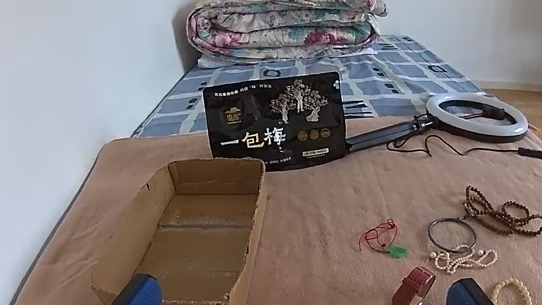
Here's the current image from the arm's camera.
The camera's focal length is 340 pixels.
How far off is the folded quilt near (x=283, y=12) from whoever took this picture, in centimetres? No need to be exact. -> about 115 centimetres
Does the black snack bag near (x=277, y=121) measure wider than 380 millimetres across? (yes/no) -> no
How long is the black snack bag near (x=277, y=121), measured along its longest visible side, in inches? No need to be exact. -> about 9 inches
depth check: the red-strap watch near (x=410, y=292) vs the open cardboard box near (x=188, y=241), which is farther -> the open cardboard box
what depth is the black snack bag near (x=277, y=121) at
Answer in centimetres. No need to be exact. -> about 58 centimetres
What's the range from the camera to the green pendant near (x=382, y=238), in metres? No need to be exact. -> about 0.44 metres
